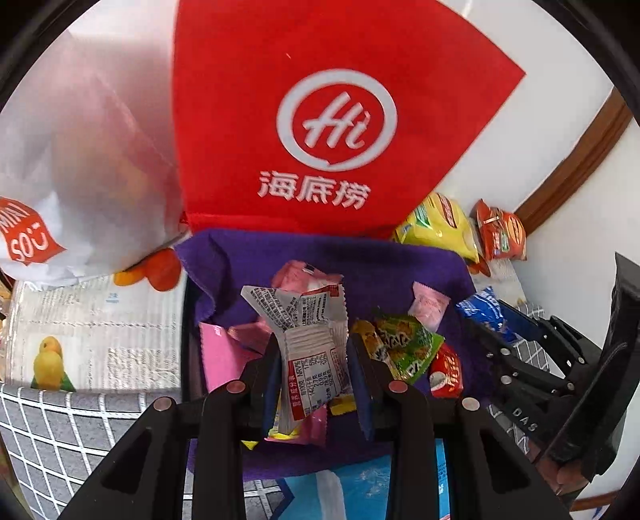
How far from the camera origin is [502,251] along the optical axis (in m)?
0.382

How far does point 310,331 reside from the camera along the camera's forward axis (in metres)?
0.124

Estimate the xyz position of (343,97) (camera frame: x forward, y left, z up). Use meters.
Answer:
(0.124, -0.017, 0.114)

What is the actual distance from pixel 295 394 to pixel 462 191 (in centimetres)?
44.9

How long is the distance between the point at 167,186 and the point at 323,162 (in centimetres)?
15.1

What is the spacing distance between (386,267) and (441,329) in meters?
0.102

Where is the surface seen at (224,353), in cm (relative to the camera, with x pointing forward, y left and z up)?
(13.1, 5.3, -4.3)

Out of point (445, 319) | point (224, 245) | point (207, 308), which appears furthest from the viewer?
point (445, 319)

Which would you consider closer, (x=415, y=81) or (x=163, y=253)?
(x=415, y=81)

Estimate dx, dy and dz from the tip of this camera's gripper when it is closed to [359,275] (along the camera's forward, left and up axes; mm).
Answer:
(136, -48, 37)

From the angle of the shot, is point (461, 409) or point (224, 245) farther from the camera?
point (224, 245)

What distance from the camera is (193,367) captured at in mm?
167

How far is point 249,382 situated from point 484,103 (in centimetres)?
22.6

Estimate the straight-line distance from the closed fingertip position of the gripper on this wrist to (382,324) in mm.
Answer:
96

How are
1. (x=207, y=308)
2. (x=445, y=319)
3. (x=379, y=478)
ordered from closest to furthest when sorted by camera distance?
1. (x=379, y=478)
2. (x=207, y=308)
3. (x=445, y=319)

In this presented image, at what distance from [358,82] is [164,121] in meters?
0.196

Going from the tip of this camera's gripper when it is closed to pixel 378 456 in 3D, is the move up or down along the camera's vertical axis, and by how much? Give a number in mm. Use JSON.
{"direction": "down", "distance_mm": 103}

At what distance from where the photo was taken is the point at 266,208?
210mm

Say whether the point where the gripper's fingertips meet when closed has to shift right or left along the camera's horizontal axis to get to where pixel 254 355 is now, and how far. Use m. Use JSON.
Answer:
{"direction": "left", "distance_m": 0.038}

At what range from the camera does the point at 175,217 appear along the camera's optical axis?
8.71 inches

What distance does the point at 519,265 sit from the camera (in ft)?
1.614

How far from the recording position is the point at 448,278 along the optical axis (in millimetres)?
295

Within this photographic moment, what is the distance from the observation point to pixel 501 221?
38.6 cm

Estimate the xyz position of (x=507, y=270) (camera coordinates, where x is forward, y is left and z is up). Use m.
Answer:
(0.407, -0.407, 0.016)

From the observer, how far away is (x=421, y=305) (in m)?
0.259

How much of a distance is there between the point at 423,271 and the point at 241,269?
21.5 cm

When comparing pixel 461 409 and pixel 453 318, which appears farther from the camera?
pixel 453 318
